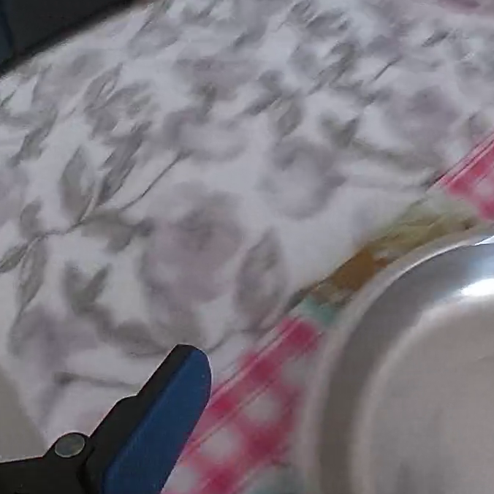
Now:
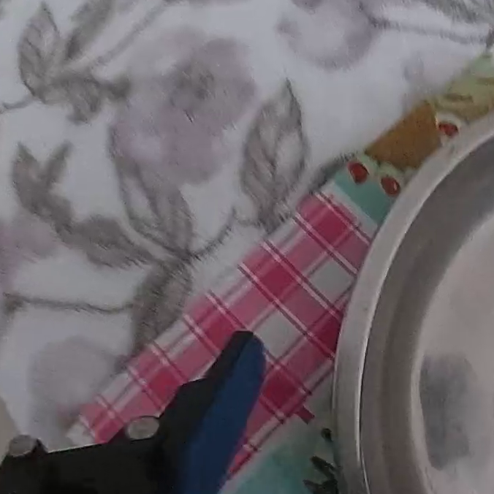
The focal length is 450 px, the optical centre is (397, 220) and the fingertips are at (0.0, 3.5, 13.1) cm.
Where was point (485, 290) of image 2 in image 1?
[419, 378]
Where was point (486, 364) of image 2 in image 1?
[423, 433]
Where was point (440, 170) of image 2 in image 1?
[373, 293]
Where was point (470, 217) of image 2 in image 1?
[402, 325]
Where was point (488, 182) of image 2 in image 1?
[413, 300]
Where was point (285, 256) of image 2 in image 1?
[268, 355]
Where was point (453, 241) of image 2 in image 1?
[388, 343]
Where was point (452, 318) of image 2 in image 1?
[393, 399]
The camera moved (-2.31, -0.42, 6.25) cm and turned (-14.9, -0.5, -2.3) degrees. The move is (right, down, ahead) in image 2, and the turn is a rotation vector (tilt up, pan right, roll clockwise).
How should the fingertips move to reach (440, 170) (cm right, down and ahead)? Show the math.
Same point in image 1: (373, 293)
Lens distortion: small
Corrected for the turn = (373, 293) rotated by (14.9, 0.5, 2.3) degrees = (377, 174)
Parallax in x = 377 − 440 = -63 px
Pixels from centre = 377 − 397 = -20 px
Depth = (focal length × move right − pixels from centre × move ahead) / parallax = (450 × (-2.31) − (-20) × 6.25) / (-63) = (-1039.5 − (-125)) / (-63) = -914.5 / (-63) = 14.5 cm
Right of the camera = (x − centre x) × depth / focal length = (440 − 397) × 14.5 / 450 = 1.4 cm
Down from the camera = (y − centre y) × depth / focal length = (170 − 220) × 14.5 / 450 = -1.6 cm
From the fingertips = (right, down, depth) − fingertips = (1.4, -1.6, 14.5) − (0.0, 3.5, 13.1) = (1.4, -5.1, 1.4) cm
Between the fingers? no
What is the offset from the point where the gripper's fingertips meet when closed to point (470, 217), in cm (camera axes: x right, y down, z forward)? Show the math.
Same point in image 1: (402, 325)
Lens distortion: small
Corrected for the turn = (402, 325) rotated by (14.9, 0.5, 2.3) degrees = (404, 206)
Parallax in x = 404 − 470 = -66 px
Pixels from centre = 404 − 397 = 7 px
Depth = (focal length × move right − pixels from centre × move ahead) / parallax = (450 × (-2.31) − 7 × 6.25) / (-66) = (-1039.5 − 43.75) / (-66) = -1083.25 / (-66) = 16.4 cm
Right of the camera = (x − centre x) × depth / focal length = (470 − 397) × 16.4 / 450 = 2.7 cm
Down from the camera = (y − centre y) × depth / focal length = (217 − 220) × 16.4 / 450 = -0.1 cm
From the fingertips = (right, down, depth) − fingertips = (2.7, -0.1, 16.4) − (0.0, 3.5, 13.1) = (2.7, -3.6, 3.3) cm
Between the fingers? no
